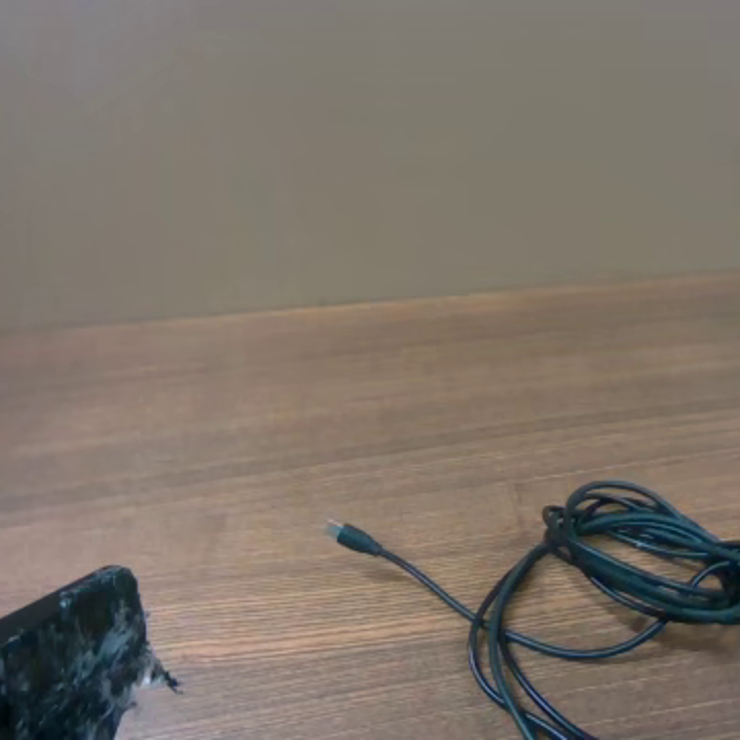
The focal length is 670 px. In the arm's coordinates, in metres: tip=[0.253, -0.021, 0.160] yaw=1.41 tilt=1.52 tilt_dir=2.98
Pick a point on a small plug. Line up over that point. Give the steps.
Small plug: at (352, 537)
Where the gripper would land: below the picture
Gap right in the picture ≈ -0.065 m
Gap up in the picture ≈ 0.187 m
Picture right, in the arm's axes = (cos(yaw), sin(yaw)) = (cos(1.41), sin(1.41)) = (0.160, 0.987)
Picture up, in the arm's axes = (-sin(yaw), cos(yaw)) = (-0.987, 0.160)
Move = gap right × picture right + gap up × picture up = -0.065 × (0.160, 0.987) + 0.187 × (-0.987, 0.160) = (-0.195, -0.034) m
New position = tip + move = (0.253, -0.021) + (-0.195, -0.034) = (0.058, -0.055) m
Distance to move = √((-0.195)² + (-0.034)²) = 0.198 m
Lined up already (within 0.02 m)? 0.198 ≥ 0.02, so no
